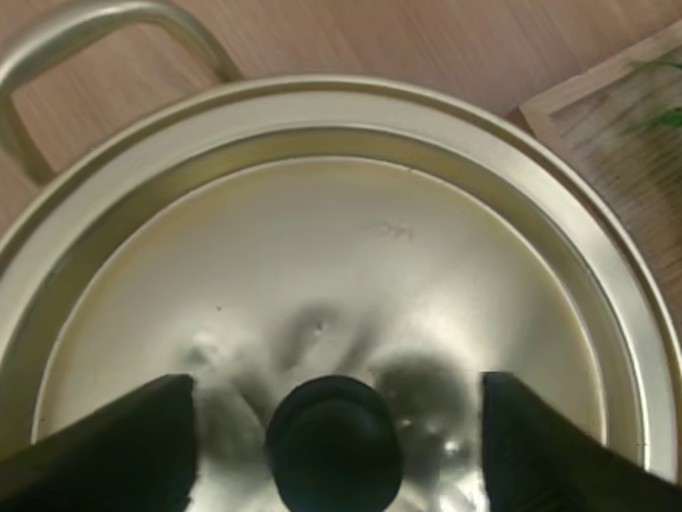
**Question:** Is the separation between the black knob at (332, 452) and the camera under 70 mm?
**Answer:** no

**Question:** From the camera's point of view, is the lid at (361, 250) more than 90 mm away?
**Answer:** yes

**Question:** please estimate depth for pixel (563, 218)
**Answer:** 145 mm

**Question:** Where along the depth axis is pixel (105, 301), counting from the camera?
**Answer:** 143 mm

